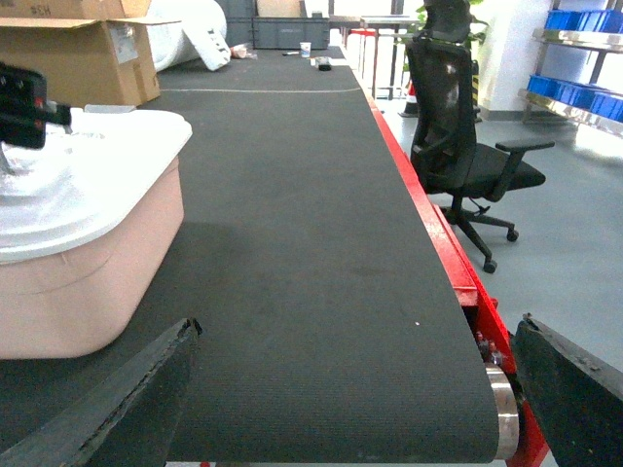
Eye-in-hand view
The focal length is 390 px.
- Pick the nearer of the surface at column 253, row 241 and the surface at column 590, row 387. Reply in plain English.
- I'd say the surface at column 590, row 387.
- Now determine: the surface at column 153, row 190 or the box seen at column 89, row 282, which is farther from the camera? Reply in plain English.
- The surface at column 153, row 190.
